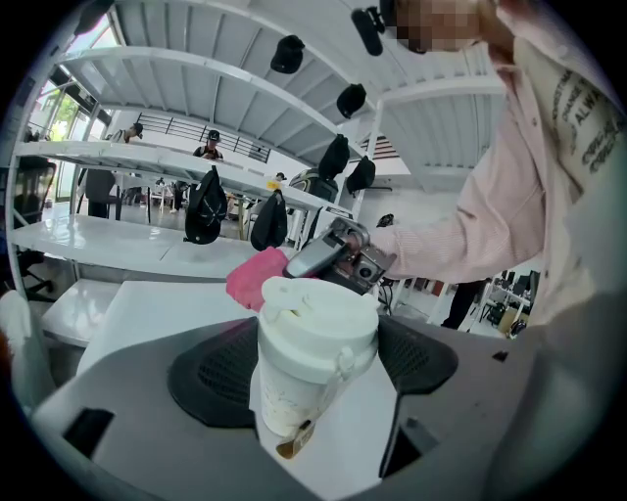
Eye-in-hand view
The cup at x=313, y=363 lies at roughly 57 mm from the camera.
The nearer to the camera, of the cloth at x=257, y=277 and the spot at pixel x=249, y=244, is the cloth at x=257, y=277.
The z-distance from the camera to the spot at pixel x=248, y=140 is 911 mm.
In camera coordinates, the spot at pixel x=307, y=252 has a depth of 165 mm.
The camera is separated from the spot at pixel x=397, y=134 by 1949 mm.
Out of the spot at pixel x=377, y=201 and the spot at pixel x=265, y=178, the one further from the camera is the spot at pixel x=377, y=201.
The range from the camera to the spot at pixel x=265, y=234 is 547 mm.
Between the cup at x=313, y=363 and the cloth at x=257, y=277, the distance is 98 mm.
